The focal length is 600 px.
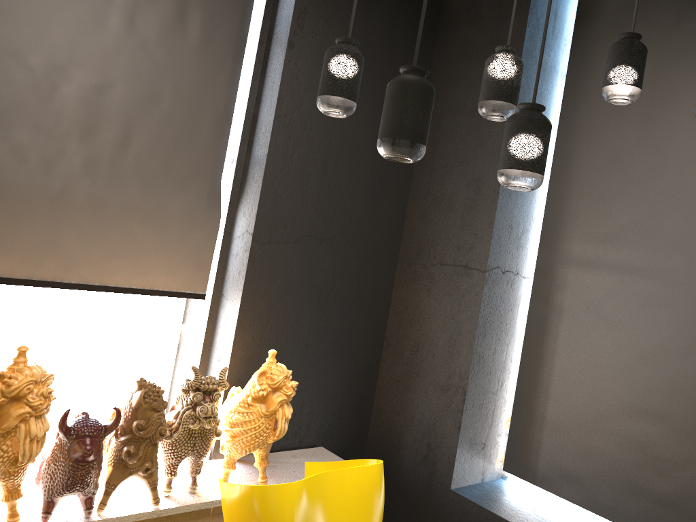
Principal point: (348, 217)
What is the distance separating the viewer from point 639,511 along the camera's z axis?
2.96 meters

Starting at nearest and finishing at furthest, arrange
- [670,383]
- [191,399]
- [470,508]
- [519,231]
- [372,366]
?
1. [191,399]
2. [670,383]
3. [470,508]
4. [519,231]
5. [372,366]

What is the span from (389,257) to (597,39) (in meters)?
1.80

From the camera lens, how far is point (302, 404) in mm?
3445

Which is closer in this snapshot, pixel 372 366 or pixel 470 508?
pixel 470 508

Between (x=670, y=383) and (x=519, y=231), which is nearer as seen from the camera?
(x=670, y=383)

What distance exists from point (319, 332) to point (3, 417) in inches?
69.7

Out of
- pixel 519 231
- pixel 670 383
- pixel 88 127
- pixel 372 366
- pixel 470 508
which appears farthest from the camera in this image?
pixel 372 366

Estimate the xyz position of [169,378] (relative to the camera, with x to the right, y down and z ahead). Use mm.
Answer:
(-1019, 922, 3434)

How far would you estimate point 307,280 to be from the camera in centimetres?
340

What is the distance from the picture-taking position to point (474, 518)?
124 inches

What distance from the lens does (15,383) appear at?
6.61ft

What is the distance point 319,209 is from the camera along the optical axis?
134 inches

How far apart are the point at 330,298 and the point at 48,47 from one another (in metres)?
1.93

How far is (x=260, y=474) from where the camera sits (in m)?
2.83

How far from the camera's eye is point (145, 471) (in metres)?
2.40

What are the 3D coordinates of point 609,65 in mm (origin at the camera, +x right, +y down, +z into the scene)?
(883, -513, 2031)

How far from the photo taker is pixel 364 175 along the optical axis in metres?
3.61

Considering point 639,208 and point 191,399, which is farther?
point 639,208

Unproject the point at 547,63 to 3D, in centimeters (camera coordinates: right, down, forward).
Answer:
(118, -91, 357)

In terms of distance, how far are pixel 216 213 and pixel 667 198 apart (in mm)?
2359

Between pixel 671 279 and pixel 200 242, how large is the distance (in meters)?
2.42

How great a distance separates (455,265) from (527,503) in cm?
135
